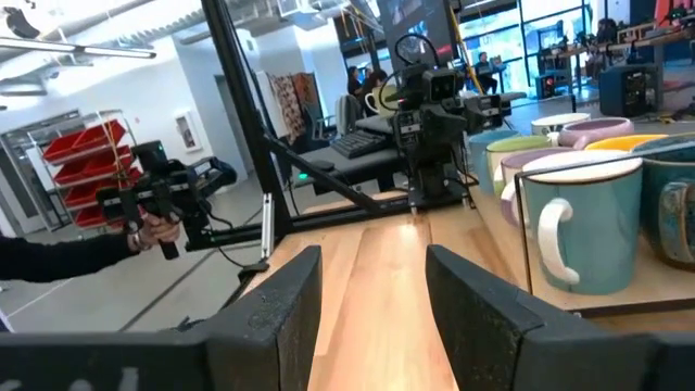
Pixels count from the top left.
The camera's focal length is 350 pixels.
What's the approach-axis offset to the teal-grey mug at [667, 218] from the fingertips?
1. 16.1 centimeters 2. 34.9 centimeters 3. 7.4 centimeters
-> 1
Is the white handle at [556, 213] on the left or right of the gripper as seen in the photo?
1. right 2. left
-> 1
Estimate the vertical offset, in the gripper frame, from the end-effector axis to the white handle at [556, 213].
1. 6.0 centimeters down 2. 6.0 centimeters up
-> 1
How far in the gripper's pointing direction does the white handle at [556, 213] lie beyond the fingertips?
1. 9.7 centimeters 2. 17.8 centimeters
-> 2
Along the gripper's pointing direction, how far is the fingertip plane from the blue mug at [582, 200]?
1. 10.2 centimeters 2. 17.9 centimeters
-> 2
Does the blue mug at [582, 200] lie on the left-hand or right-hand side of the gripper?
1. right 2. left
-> 1
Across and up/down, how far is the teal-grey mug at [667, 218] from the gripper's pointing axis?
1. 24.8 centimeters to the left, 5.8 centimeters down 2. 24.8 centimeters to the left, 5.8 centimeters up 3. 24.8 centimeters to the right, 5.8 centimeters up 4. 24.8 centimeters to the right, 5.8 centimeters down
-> 4
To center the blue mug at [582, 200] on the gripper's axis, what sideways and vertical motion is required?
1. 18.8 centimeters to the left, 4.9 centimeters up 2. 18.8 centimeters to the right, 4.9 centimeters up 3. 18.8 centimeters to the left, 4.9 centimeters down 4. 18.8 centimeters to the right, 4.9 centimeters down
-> 4
